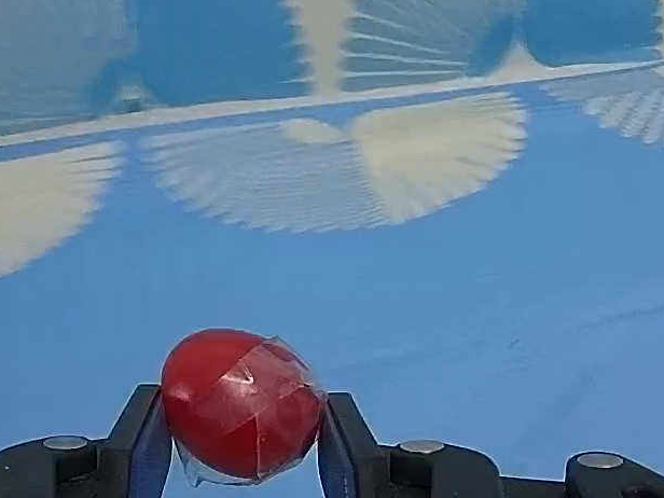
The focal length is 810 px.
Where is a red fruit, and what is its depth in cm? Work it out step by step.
Pixel: (243, 404)
Edge pixels: (221, 473), (257, 337)
Span in the image = √((257 − 221)² + (473 − 337)²) = 141 px
Actual span ≈ 2.5 cm
Depth = focal length × actual span / span in the image = 810 × 2.5 / 141 = 14.4 cm
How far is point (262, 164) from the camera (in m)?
0.571
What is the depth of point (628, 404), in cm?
33.7
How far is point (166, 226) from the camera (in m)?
0.530
